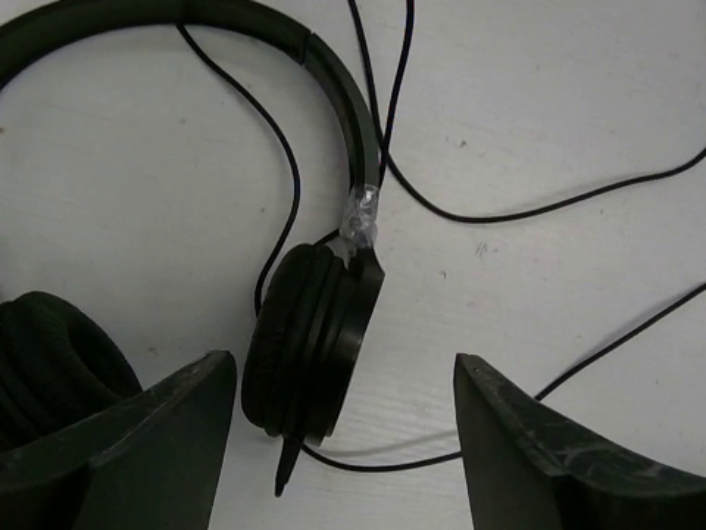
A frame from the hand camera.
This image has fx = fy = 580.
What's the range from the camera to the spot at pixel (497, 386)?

11.4 cm

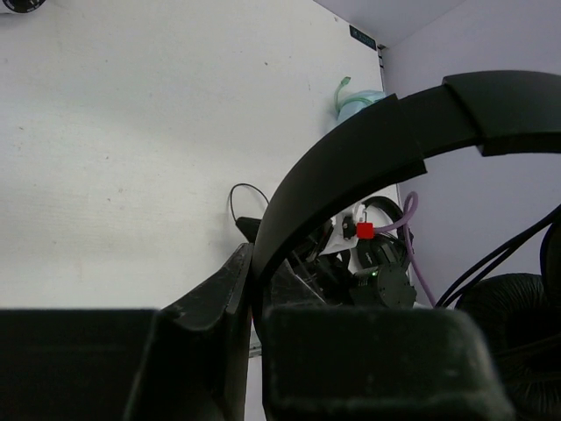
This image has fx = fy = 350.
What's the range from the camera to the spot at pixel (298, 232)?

8.3 cm

